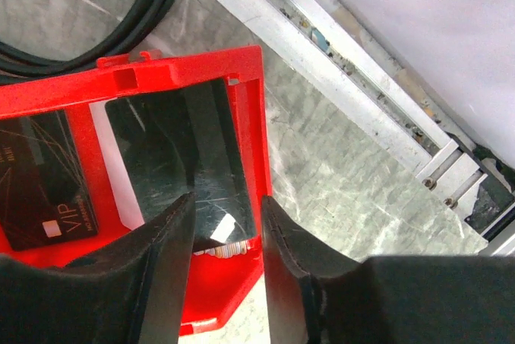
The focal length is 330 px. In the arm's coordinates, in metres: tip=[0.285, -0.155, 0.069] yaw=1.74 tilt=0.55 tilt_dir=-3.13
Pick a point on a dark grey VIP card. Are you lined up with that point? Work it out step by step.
Dark grey VIP card: pixel (21, 150)
Going straight down, the gripper lands at: (226, 199)
Error right in the image: about -0.107 m
Error up in the image: about 0.014 m
Image right, in the arm's axes = (cos(yaw), sin(yaw)) = (cos(1.74), sin(1.74)) = (-0.168, 0.986)
Image up, in the arm's axes = (-sin(yaw), cos(yaw)) = (-0.986, -0.168)
Move = error right * image right + error up * image up = -0.107 * (-0.168, 0.986) + 0.014 * (-0.986, -0.168) = (0.004, -0.108) m
Target = tip + move = (0.285, -0.155) + (0.004, -0.108) = (0.289, -0.263) m
Distance to move = sqrt(0.004^2 + (-0.108)^2) = 0.108 m
Lined up (within 0.02 m)? 0.108 >= 0.02, so no
